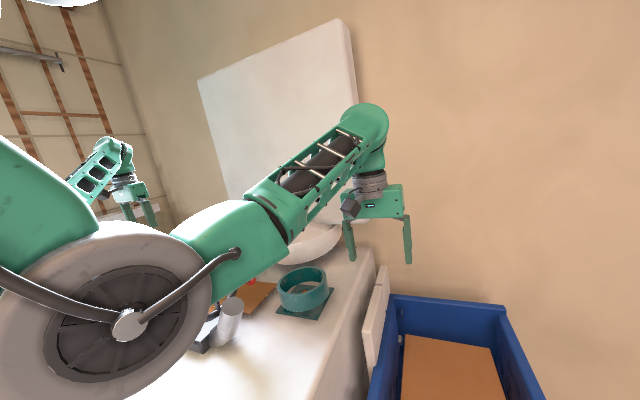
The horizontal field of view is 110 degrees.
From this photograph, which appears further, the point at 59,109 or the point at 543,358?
the point at 59,109

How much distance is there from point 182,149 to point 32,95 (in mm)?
605

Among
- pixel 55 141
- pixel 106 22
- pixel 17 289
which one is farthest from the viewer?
pixel 106 22

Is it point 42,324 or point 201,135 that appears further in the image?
point 201,135

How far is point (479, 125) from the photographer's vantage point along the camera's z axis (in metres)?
0.75

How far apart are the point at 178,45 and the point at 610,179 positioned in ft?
5.90

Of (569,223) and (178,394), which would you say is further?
(569,223)

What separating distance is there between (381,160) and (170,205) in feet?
5.26

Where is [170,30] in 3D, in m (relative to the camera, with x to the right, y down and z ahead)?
(-0.754, -0.855, 1.134)

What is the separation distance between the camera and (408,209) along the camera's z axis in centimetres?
91.8

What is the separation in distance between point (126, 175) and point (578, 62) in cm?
136.4

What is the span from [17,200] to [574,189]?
1113 mm

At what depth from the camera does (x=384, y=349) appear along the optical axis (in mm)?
705

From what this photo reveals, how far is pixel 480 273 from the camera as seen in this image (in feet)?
2.88

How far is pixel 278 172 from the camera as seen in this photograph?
270 mm

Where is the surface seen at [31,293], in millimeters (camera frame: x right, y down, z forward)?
(-128, 41, 100)

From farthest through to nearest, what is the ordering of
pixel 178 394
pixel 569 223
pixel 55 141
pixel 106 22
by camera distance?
pixel 106 22, pixel 55 141, pixel 569 223, pixel 178 394

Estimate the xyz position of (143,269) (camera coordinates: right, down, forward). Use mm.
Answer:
(-104, 41, 132)

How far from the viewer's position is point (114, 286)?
0.12 metres

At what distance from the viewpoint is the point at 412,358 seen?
0.74 meters

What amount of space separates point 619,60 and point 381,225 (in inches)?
31.95

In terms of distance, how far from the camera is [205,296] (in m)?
0.16

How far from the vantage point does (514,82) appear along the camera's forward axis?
0.69 metres
